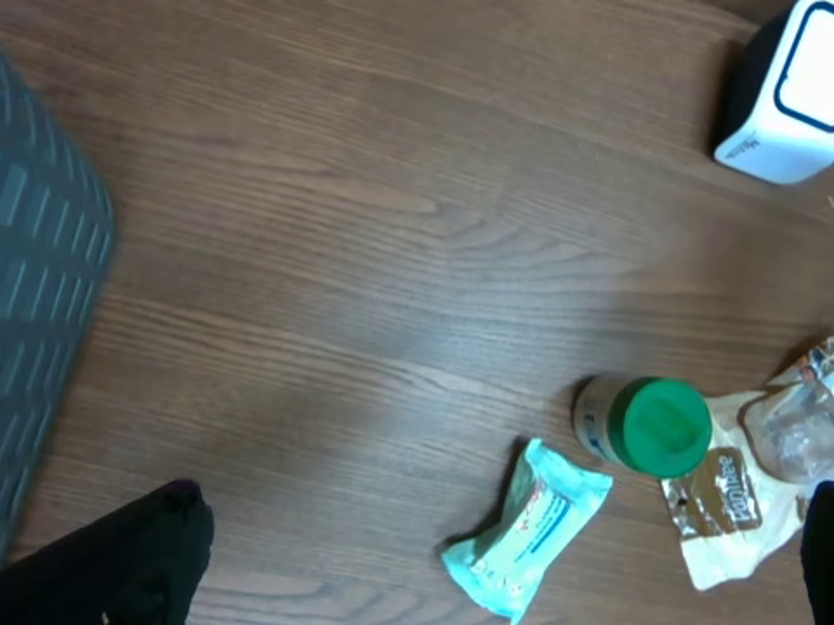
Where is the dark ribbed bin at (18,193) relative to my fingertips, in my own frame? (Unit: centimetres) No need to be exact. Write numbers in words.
Left twenty centimetres / up one centimetre / forward seventeen centimetres
